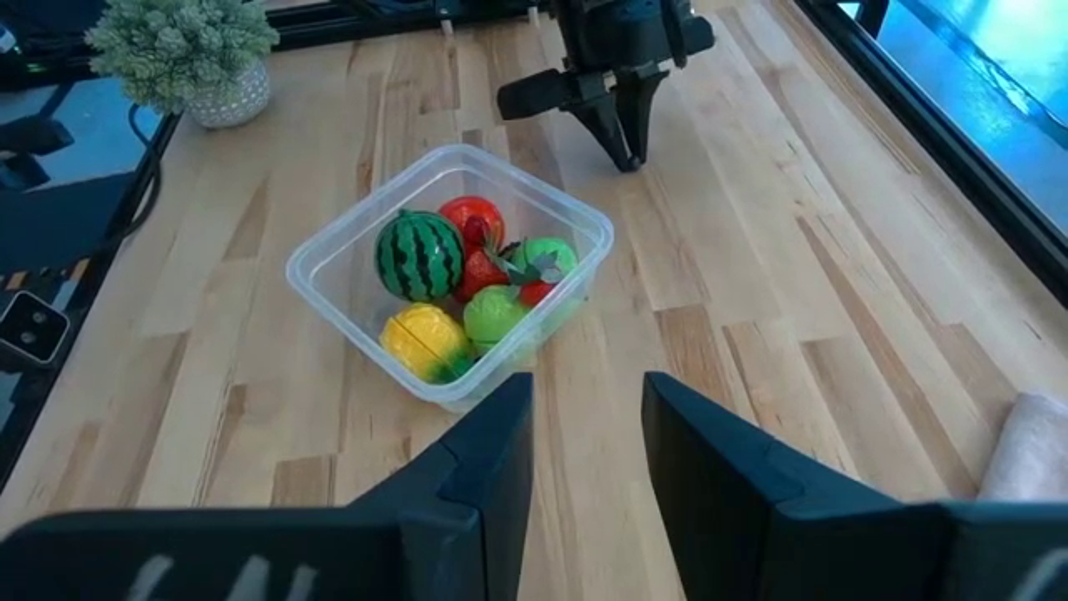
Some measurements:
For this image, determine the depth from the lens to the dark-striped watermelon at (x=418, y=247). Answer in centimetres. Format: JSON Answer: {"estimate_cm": 36.9}
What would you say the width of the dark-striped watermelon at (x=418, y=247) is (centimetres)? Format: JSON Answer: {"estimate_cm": 5.9}
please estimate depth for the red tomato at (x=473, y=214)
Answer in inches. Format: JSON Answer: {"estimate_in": 15.7}
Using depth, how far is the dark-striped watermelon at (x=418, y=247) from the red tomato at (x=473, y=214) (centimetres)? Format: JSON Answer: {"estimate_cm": 5.1}
